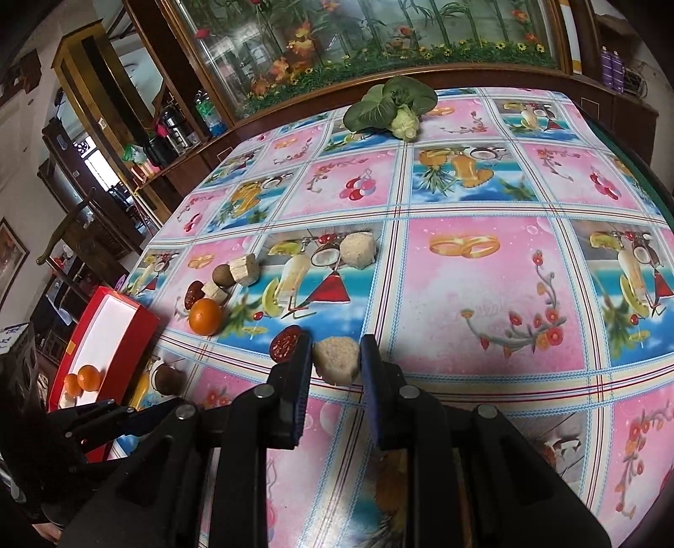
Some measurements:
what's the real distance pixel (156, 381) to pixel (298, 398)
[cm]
They're about 17.0 cm apart.

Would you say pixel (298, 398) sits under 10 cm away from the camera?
yes

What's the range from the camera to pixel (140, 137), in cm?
143.0 cm, roughly.

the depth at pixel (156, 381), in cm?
Its depth is about 16.7 cm.

